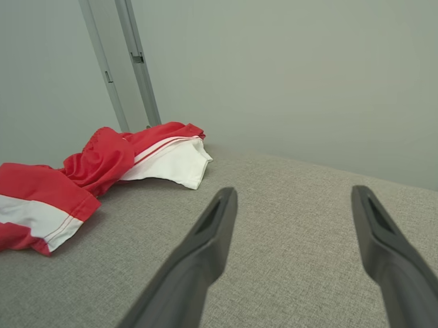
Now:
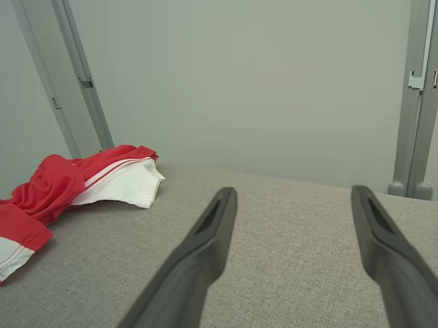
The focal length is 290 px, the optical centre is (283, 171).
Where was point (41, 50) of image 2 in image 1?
[96, 23]
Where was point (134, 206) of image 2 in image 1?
[182, 185]
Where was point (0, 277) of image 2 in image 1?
[50, 248]
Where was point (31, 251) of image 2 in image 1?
[79, 222]
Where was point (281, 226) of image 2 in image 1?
[337, 222]
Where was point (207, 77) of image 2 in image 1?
[257, 56]
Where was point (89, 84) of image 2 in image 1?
[140, 60]
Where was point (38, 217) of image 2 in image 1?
[88, 189]
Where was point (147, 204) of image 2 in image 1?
[195, 185]
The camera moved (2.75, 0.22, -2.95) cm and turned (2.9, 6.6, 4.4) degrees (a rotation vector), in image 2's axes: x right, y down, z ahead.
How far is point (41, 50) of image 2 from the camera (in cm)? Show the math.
In image 1: (96, 23)
Lens distortion: too large to triangulate
Depth by eye ≈ 74.8 cm
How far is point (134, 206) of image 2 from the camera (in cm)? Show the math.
In image 1: (182, 185)
Lens distortion: small
Corrected for the turn = (182, 185) rotated by (-2.9, -6.6, -4.4) degrees = (144, 210)
Shift in x = 144 - 134 = 10 px
Pixels from centre = 144 - 283 = -139 px
Depth = (focal length * move right - pixels from centre * move ahead) / shift = (290 * 2.75 - (-139) * (-2.95)) / 10 = (797.5 - 410.05) / 10 = 387.45 / 10 = 38.7 cm
